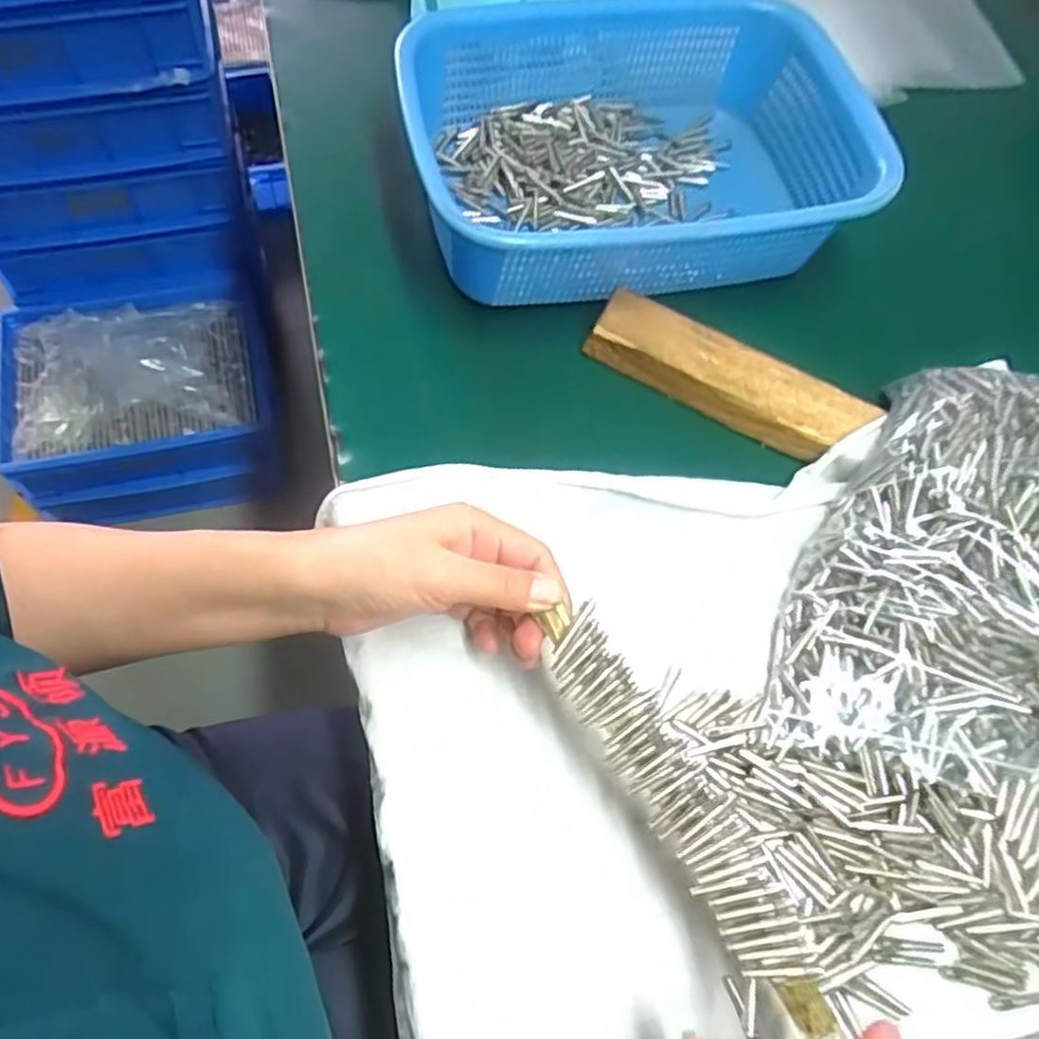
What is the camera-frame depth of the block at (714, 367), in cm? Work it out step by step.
Edge pixels: (596, 319), (845, 437)
True span across the view ≈ 16.5 cm
Apparent span = sqrt((845 - 596)^2 + (437 - 319)^2) = 276 px
Focal length ≈ 710 px
Distance = focal length * true span / apparent span = 710 * 16.5 / 276 = 42.4 cm
